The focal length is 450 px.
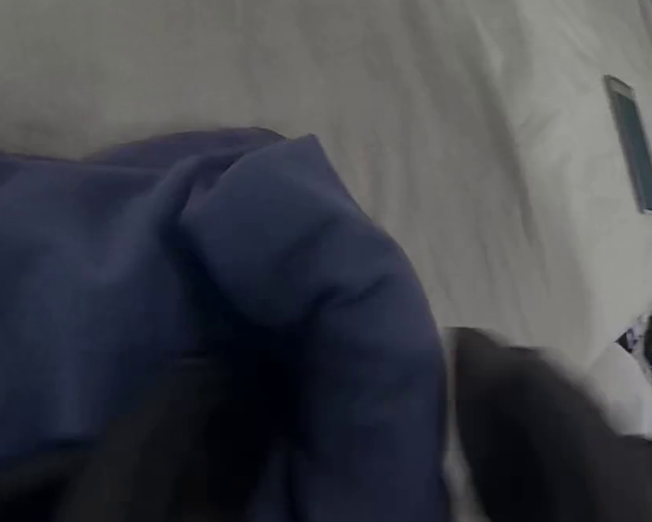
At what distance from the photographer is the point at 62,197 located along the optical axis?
0.119 meters

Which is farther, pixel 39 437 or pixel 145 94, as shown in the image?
pixel 145 94

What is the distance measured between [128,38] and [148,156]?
0.157 ft

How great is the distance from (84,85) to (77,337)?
0.084m

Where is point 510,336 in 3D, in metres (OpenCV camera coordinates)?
(0.101, 0.046, 0.237)

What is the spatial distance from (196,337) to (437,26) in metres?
0.228

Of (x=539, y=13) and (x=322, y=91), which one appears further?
(x=539, y=13)

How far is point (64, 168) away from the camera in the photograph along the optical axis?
12.2 cm

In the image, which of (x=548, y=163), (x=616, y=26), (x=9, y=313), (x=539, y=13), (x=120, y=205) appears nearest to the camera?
(x=9, y=313)

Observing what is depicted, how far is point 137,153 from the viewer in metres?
0.141

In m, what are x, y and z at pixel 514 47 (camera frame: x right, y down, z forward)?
(0.145, -0.157, 0.294)

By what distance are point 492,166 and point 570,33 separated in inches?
10.12

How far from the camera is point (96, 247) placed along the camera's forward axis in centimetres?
12.2

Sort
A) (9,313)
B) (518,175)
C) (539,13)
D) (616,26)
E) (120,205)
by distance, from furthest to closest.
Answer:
(616,26) > (539,13) > (518,175) > (120,205) > (9,313)

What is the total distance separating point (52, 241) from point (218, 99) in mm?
83

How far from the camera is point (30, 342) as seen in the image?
0.107 m

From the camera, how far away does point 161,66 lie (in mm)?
149

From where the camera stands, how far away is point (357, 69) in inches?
8.01

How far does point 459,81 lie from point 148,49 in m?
0.182

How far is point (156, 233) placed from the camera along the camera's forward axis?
131mm

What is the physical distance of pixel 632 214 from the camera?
37.9 cm

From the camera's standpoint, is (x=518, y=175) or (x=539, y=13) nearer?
(x=518, y=175)

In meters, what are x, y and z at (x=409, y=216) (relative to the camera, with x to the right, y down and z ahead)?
(0.039, -0.020, 0.208)
